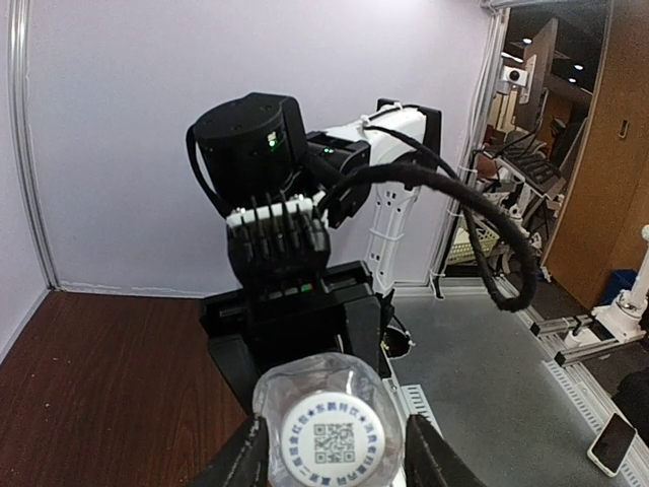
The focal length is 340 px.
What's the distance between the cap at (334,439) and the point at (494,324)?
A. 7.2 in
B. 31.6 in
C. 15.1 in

B

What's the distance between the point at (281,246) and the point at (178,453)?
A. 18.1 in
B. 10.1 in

A

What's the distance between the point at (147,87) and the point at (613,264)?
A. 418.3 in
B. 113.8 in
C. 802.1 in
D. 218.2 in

B

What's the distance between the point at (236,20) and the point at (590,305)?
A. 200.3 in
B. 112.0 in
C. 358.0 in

B

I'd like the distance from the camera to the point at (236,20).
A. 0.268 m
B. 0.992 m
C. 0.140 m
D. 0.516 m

D

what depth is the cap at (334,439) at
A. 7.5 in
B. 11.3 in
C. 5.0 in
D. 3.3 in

D

